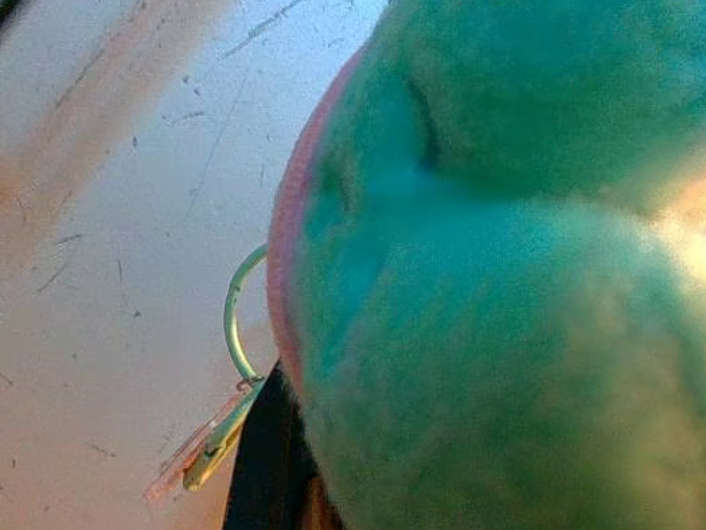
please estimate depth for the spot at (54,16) Estimated at 15.2 cm.
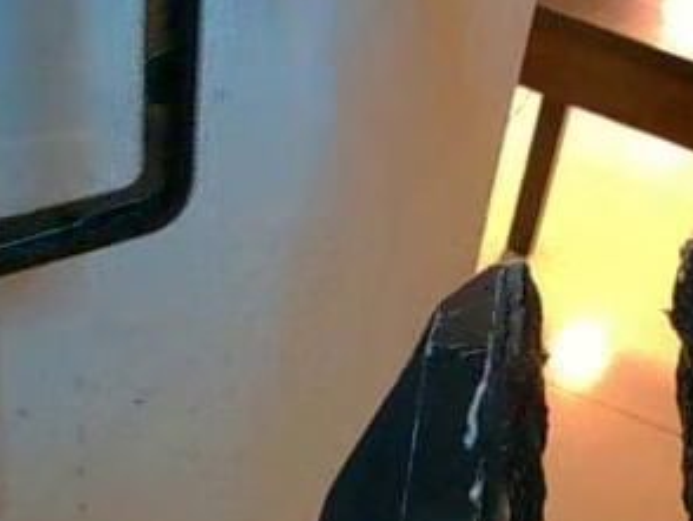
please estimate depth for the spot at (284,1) Estimated at 19.9 cm.
